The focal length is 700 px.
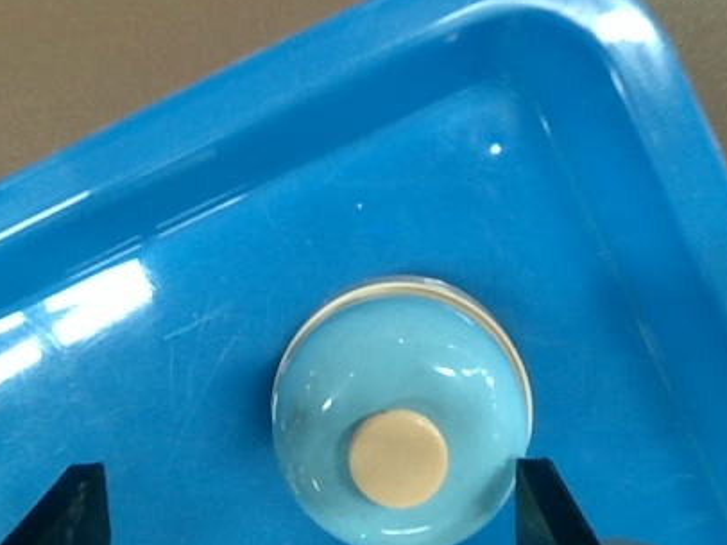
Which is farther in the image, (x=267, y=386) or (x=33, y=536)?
(x=267, y=386)

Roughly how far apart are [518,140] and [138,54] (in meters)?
0.103

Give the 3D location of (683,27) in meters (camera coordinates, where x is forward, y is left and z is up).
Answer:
(0.172, -0.081, 0.062)

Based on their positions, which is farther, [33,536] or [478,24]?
[478,24]

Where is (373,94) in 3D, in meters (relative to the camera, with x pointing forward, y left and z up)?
(0.157, -0.002, 0.041)

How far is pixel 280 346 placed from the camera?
18.4 cm

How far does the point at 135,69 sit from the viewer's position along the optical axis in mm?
181

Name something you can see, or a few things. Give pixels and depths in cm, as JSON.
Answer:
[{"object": "tray floor", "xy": [136, 380], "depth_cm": 18.7}, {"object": "light-blue bell", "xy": [400, 441], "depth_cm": 14.1}]

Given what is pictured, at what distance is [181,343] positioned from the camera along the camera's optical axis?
0.608ft

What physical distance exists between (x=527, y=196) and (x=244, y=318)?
0.262ft

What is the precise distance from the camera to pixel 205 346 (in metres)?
0.185

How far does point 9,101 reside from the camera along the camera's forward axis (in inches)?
7.21

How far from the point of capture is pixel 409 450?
0.463ft

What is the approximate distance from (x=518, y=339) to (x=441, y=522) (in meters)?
0.053

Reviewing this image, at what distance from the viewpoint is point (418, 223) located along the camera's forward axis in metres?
0.179

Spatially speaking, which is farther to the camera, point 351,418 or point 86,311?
point 86,311

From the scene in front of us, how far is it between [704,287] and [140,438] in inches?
5.69

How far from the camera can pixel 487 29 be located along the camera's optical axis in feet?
0.485
